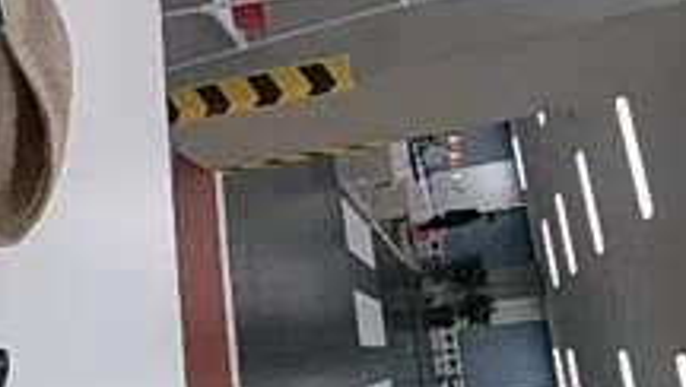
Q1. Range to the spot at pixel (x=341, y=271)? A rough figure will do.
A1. 6.3 m

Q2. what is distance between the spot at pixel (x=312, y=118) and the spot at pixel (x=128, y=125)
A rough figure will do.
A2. 2.1 m

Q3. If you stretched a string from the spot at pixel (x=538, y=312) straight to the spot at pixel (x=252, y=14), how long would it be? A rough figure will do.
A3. 10.7 m

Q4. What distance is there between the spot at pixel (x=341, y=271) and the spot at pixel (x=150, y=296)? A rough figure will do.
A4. 5.8 m

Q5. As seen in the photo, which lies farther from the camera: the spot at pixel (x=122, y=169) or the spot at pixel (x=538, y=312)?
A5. the spot at pixel (x=538, y=312)

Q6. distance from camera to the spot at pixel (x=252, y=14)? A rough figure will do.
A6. 2.2 m

